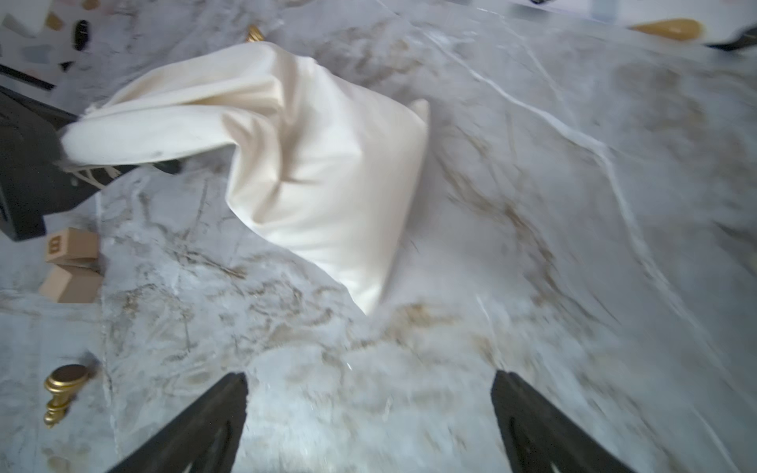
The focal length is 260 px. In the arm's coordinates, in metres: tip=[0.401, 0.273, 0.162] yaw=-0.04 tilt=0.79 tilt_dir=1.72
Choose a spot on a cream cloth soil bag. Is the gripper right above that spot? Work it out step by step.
Cream cloth soil bag: at (329, 143)
Going straight down, the gripper lands at: (405, 351)
Gap right in the picture ≈ -0.041 m
Gap up in the picture ≈ 0.132 m
Picture right, in the arm's axes = (cos(yaw), sin(yaw)) = (cos(-0.04), sin(-0.04)) = (0.999, -0.040)
Picture up, in the arm's axes = (-sin(yaw), cos(yaw)) = (0.040, 0.999)
Move = gap right · picture right + gap up · picture up = -0.041 · (0.999, -0.040) + 0.132 · (0.040, 0.999) = (-0.036, 0.134) m
Target = tip + move = (0.401, 0.273) + (-0.036, 0.134) = (0.365, 0.407) m
Length of the move = √((-0.036)² + 0.134²) = 0.139 m
Lined up (within 0.02 m)? 0.139 ≥ 0.02, so no
